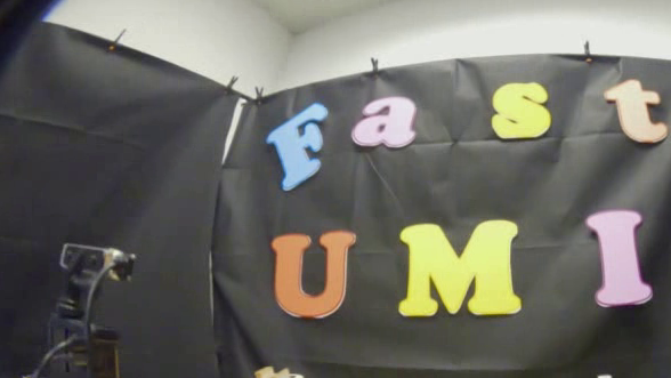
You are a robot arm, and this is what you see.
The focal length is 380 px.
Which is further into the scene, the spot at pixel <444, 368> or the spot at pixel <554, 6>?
The spot at pixel <554, 6> is more distant.

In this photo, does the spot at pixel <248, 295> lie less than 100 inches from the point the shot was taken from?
Yes

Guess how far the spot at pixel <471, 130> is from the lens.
That's 44.3 inches.

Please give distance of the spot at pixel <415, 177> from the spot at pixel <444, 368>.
That's roughly 26.1 inches.

